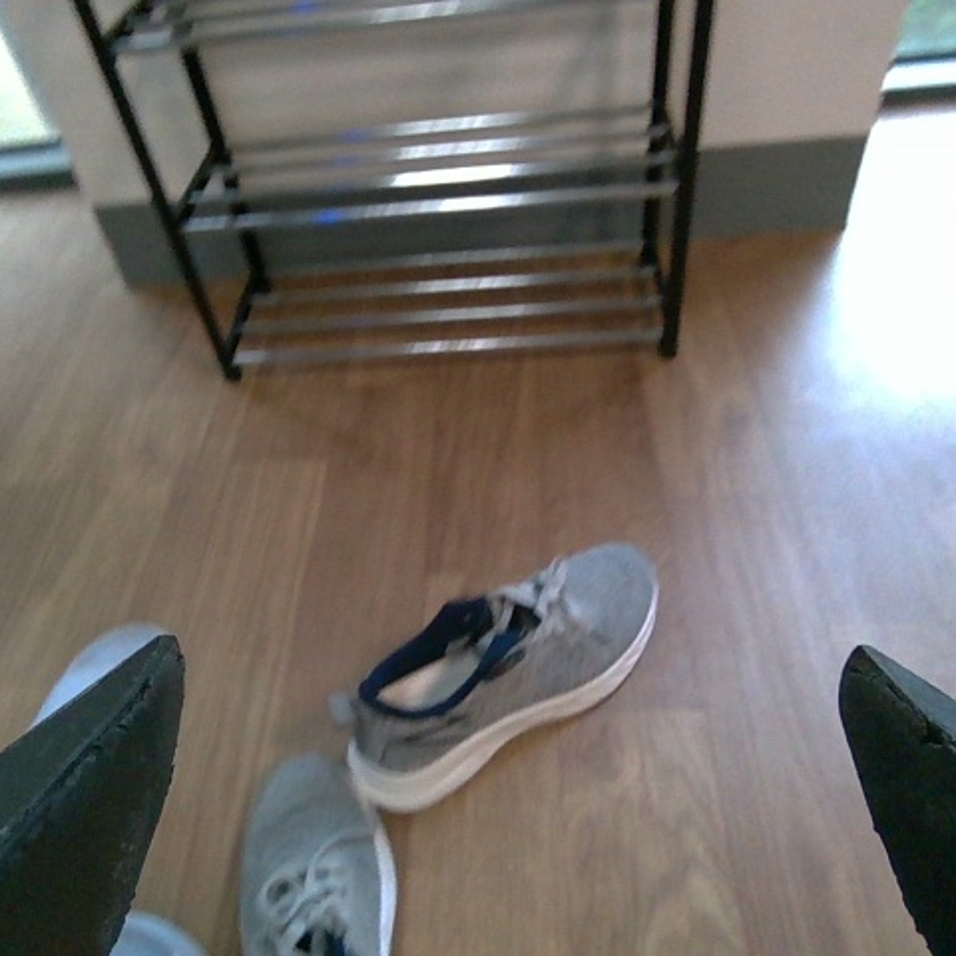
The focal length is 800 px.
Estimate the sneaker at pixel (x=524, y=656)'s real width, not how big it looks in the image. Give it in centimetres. 10.2 centimetres
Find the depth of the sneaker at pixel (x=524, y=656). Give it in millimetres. 552 millimetres
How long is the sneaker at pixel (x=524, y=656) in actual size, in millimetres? 263 millimetres
